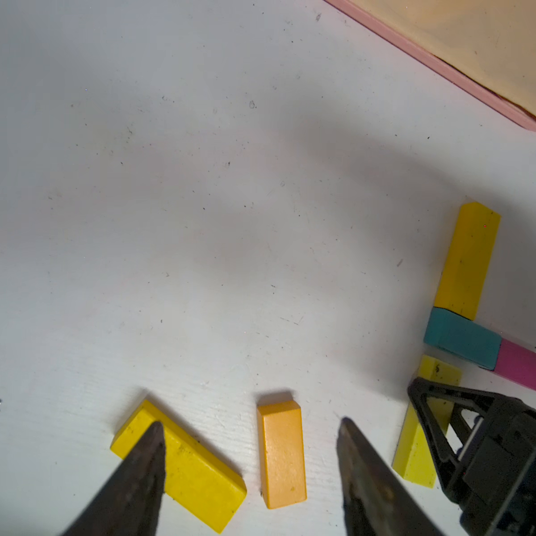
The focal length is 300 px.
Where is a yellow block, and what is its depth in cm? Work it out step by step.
Location: (469, 255)
Endpoints: (454, 311), (481, 204)
Span in pixels = √((481 - 454)² + (311 - 204)²) = 110 px
Real span ≈ 8.9 cm
Distance = focal length · real span / span in pixels = 300 · 8.9 / 110 = 24.3 cm
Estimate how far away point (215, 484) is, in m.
0.195
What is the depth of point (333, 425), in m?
0.230
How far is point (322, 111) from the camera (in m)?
0.239
